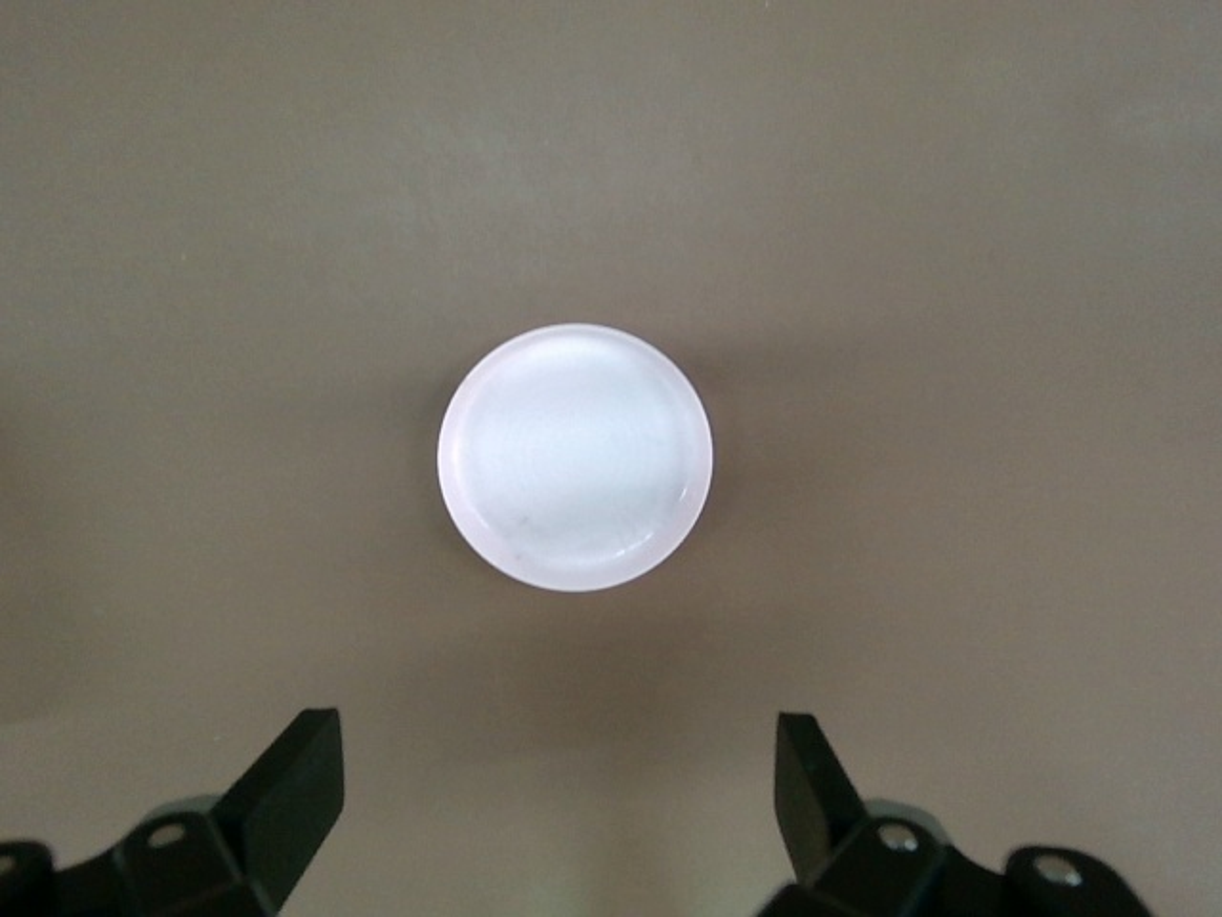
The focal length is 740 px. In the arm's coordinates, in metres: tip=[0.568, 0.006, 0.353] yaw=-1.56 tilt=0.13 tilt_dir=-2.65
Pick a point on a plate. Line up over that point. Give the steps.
Plate: at (575, 444)
Spot straight below the gripper: (563, 430)
Gap right in the picture: about 0.008 m
Gap up in the picture: about -0.010 m
Picture right, in the arm's axes = (cos(yaw), sin(yaw)) = (cos(-1.56), sin(-1.56)) = (0.011, -1.000)
Picture up, in the arm's axes = (-sin(yaw), cos(yaw)) = (1.000, 0.011)
Move = gap right * picture right + gap up * picture up = 0.008 * (0.011, -1.000) + (-0.010) * (1.000, 0.011) = (-0.010, -0.008) m
Goal = tip + move = (0.568, 0.006) + (-0.010, -0.008) = (0.558, -0.002) m
Distance to move = sqrt((-0.010)^2 + (-0.008)^2) = 0.013 m
Lined up to begin with (within 0.02 m)? 0.013 < 0.02, so yes
